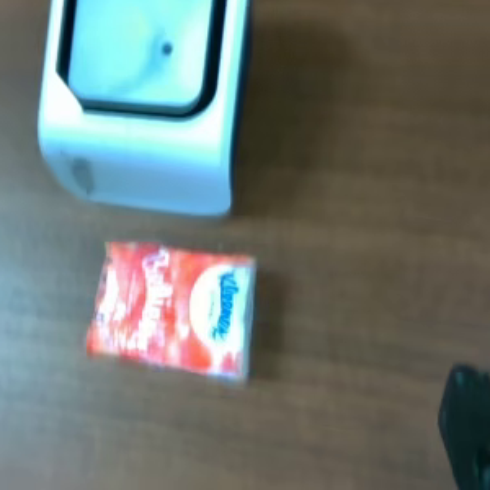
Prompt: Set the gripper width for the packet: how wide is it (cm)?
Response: About 7.0 cm

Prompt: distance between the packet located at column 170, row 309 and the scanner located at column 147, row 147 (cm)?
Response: About 7.1 cm

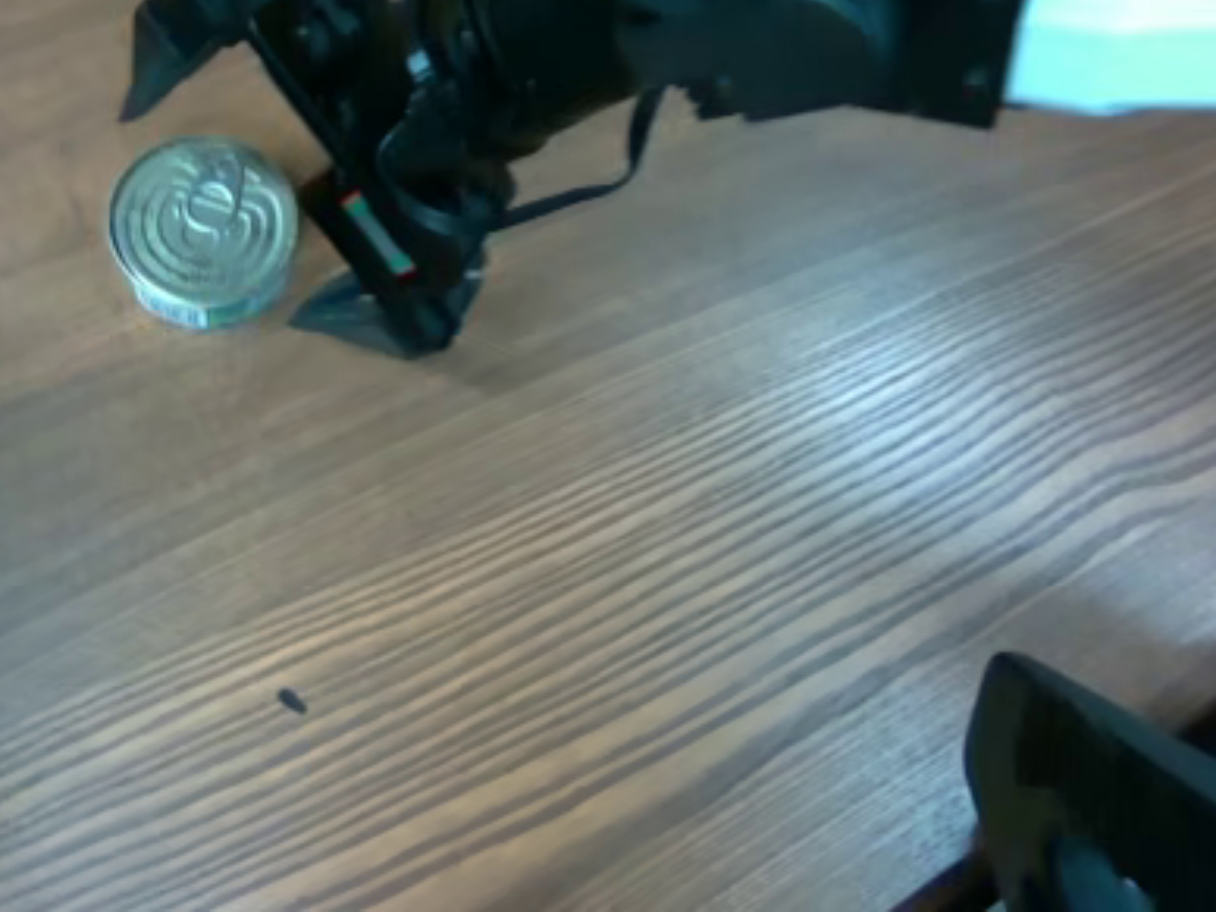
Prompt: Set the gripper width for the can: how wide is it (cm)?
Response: About 7.3 cm

